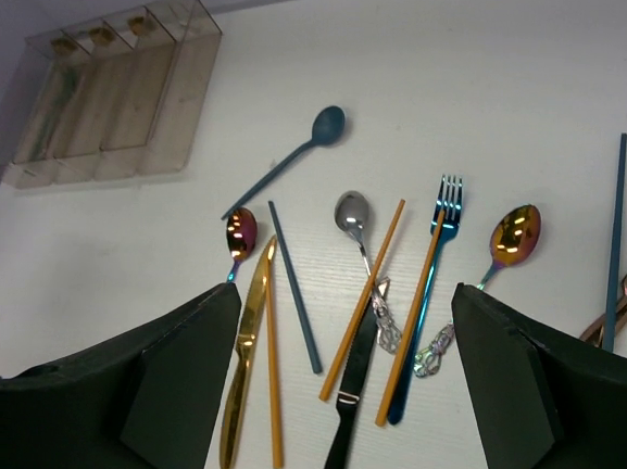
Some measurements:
When swapping the gold spoon near (515, 236) and the iridescent spoon near (240, 233), which object travels toward the left of the frame: the iridescent spoon near (240, 233) or the gold spoon near (515, 236)?
a: the iridescent spoon
b: the gold spoon
Answer: b
If the camera photo were rotated 180 degrees, which side of the gold spoon near (515, 236) would the iridescent spoon near (240, 233) appear on: right or left?
a: right
b: left
Answer: a
Which direction in the picture, right or left, would the gold knife near (248, 366) travel if it were pushed directly toward the gripper?
a: right
b: left
Answer: a
Which word, right or left, makes 'the gold knife near (248, 366) is not to the ___ of the gripper' false from the camera's view?
a: right
b: left
Answer: b
